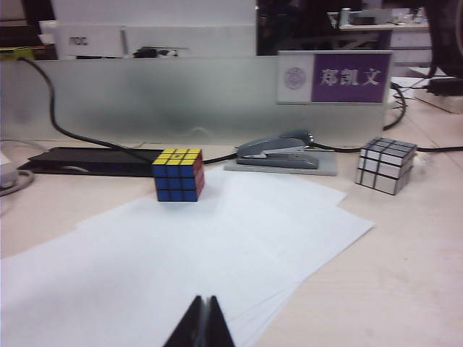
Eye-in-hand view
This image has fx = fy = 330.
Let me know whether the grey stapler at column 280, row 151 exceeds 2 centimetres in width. Yep
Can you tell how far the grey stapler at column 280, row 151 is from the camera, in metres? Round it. 0.53
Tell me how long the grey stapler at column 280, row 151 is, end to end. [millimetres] 109
